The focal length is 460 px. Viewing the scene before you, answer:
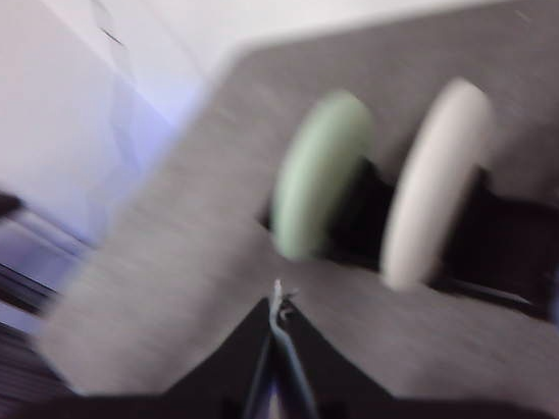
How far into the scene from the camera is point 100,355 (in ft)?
2.351

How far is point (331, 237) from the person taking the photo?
0.533 m

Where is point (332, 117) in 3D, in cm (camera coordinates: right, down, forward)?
(5.2, -9.0, 45.4)

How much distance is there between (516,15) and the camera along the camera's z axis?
643mm

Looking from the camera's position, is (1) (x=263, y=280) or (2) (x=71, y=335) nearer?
(1) (x=263, y=280)

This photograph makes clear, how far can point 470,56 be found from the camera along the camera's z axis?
25.53 inches

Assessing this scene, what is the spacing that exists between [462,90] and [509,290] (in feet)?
0.625

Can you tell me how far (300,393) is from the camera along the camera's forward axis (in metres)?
0.086

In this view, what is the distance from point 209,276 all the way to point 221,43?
0.644 m

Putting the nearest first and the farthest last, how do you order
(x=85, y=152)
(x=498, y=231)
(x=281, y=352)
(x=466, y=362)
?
(x=281, y=352)
(x=466, y=362)
(x=498, y=231)
(x=85, y=152)

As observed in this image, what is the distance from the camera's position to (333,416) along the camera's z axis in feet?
0.218

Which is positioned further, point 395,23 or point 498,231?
point 395,23

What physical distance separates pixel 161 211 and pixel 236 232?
0.713 feet

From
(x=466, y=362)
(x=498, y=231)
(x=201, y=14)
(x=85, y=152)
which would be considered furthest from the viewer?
(x=85, y=152)

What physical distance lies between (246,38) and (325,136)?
68.2cm

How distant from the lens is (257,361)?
92 mm

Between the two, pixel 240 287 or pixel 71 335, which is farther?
pixel 71 335

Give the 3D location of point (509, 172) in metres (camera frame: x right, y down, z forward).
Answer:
(0.254, -0.040, 0.513)

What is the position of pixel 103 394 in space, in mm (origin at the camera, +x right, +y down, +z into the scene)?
(-255, 268, 662)

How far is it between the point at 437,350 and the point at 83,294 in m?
0.647

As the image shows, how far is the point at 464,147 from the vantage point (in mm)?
379

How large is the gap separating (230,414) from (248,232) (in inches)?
24.77

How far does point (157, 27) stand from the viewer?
3.743 feet
